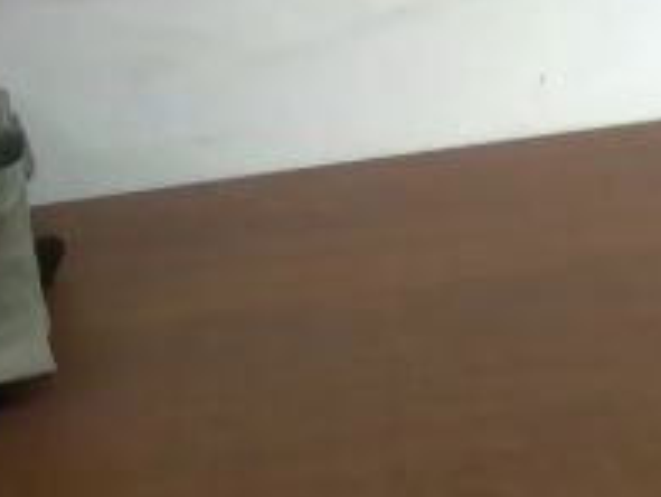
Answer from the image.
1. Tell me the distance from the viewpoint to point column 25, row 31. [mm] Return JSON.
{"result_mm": 596}
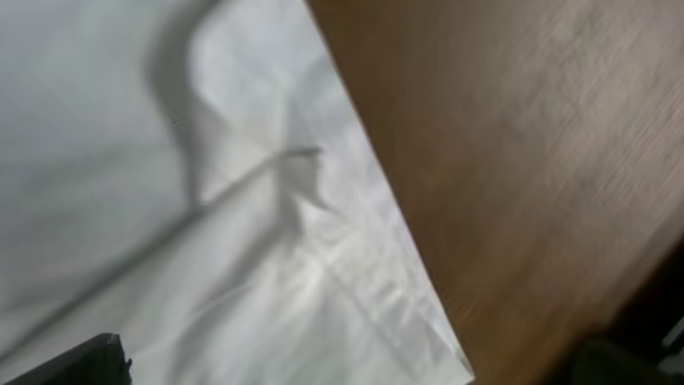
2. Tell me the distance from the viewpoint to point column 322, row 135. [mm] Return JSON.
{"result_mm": 194}
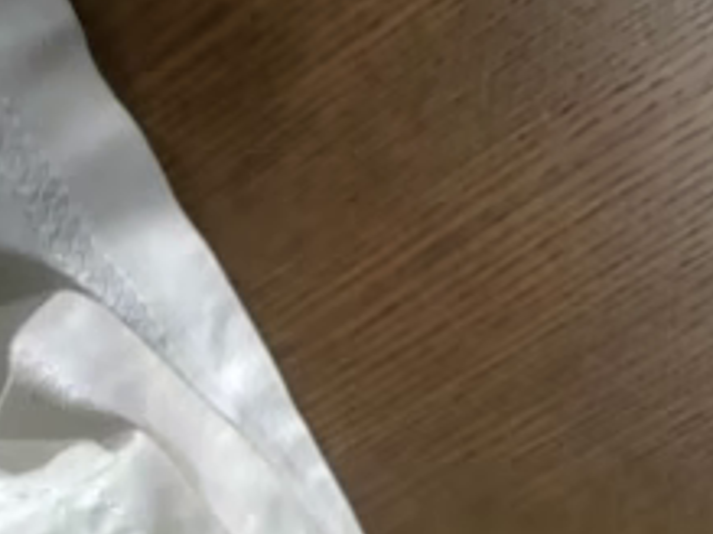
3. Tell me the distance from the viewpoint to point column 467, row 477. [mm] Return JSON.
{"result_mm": 181}
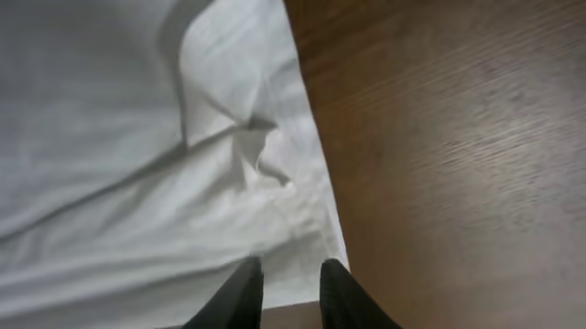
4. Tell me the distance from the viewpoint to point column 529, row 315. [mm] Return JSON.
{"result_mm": 225}
